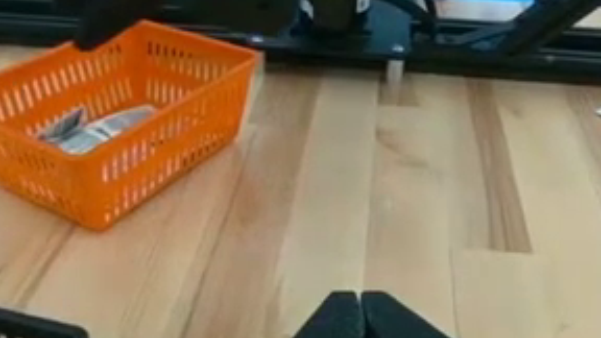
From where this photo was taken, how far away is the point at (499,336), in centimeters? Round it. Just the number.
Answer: 31
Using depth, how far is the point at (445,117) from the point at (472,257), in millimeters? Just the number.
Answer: 159
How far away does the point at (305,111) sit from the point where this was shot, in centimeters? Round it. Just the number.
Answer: 50
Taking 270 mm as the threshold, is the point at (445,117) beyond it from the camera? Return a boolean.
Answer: True
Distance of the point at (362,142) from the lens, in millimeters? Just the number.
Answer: 463
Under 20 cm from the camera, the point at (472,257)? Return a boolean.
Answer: False
